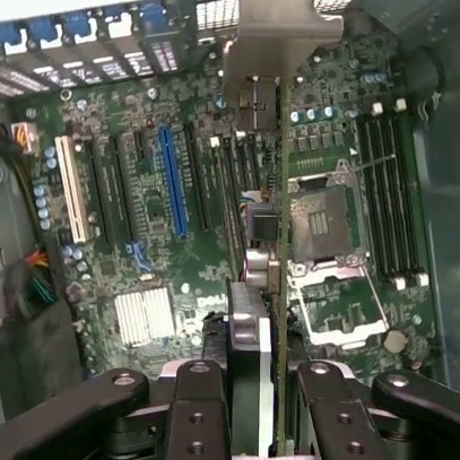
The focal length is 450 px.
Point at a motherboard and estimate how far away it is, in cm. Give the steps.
Pixel: (156, 193)
Edge pixels: (59, 271), (416, 182)
Span in the image = √((416 − 59)² + (271 − 182)²) = 368 px
Real span ≈ 31.0 cm
Distance = focal length × real span / span in the image = 450 × 31.0 / 368 = 37.9 cm
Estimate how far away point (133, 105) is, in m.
0.37
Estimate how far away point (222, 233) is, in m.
0.38
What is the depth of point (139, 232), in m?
0.37
